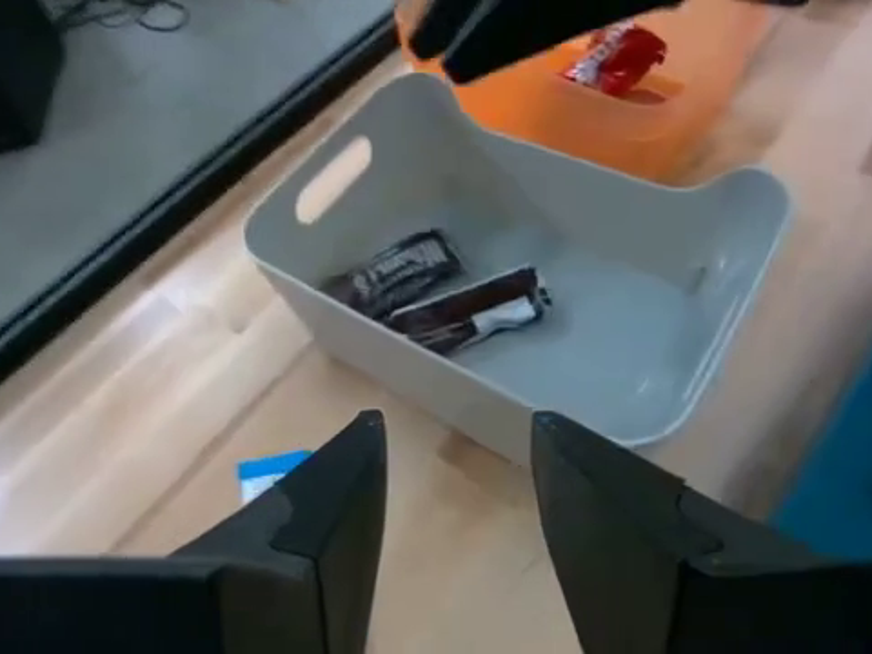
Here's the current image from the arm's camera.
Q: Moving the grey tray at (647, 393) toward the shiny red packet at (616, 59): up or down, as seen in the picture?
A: Up.
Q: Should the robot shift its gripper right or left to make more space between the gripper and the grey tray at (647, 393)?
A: Left.
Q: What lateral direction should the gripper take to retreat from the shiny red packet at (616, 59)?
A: Left.
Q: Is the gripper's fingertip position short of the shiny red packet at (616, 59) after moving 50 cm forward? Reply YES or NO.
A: NO.
